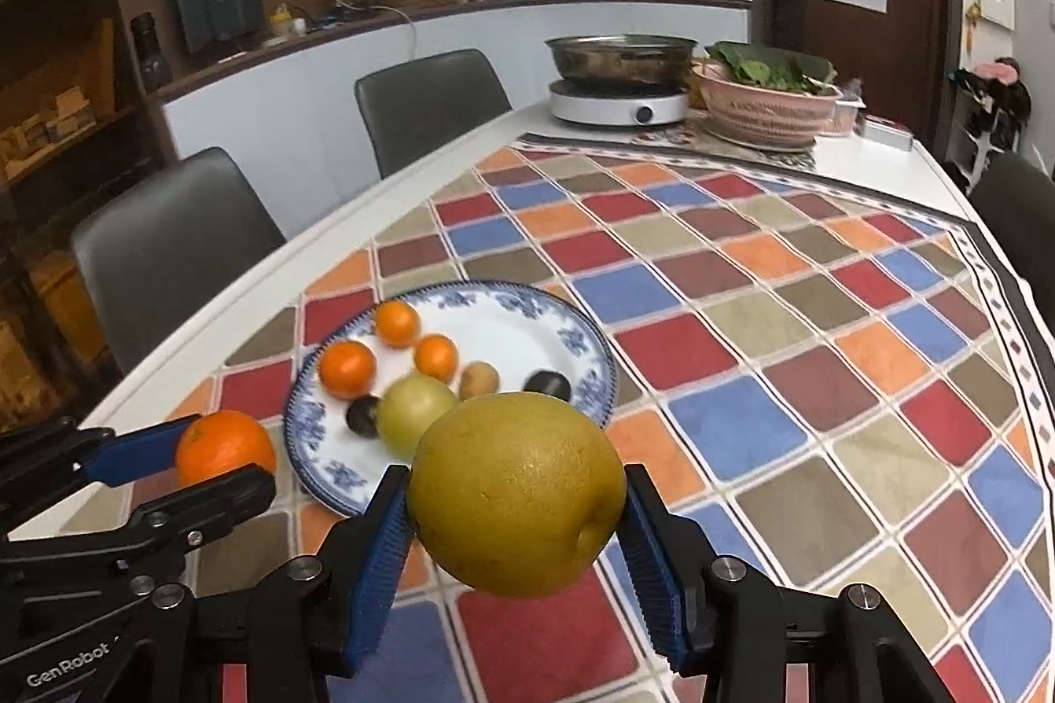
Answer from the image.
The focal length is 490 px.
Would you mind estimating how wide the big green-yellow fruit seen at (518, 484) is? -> ~47 mm.
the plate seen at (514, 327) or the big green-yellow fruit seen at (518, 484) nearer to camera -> The big green-yellow fruit.
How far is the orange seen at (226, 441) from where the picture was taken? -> ~141 mm.
